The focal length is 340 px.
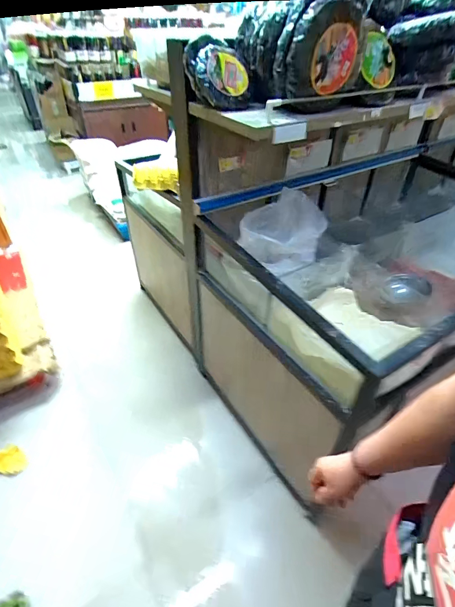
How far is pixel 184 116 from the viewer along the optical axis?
0.90m

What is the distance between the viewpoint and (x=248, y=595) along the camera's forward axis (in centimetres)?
111.8

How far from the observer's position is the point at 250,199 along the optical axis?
108.4cm

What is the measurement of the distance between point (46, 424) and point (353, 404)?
1349 mm

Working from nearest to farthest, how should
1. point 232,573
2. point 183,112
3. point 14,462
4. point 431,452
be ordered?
point 431,452 → point 183,112 → point 232,573 → point 14,462

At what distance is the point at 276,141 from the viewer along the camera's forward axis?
773 millimetres

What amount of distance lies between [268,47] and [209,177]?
1.482 feet

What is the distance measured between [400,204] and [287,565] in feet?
4.98

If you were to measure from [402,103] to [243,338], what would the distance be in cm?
89.1

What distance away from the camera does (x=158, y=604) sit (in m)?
1.06

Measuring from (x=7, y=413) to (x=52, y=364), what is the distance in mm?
267

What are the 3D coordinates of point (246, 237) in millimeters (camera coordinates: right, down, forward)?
(53, -186, 953)

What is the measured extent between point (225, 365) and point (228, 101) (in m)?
0.97

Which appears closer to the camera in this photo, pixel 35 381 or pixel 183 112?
pixel 183 112

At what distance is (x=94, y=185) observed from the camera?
259.9 cm

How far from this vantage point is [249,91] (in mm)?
835

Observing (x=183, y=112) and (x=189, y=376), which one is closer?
(x=183, y=112)

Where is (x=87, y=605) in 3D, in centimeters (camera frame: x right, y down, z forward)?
(-41.6, 89.4, 100.3)

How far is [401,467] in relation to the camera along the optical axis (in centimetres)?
48.3

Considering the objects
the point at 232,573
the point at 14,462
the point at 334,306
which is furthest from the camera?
the point at 14,462

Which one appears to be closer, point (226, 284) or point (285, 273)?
point (285, 273)

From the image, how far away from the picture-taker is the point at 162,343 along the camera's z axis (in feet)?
5.27

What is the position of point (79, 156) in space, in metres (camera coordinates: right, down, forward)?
(-1.066, -1.058, 2.432)
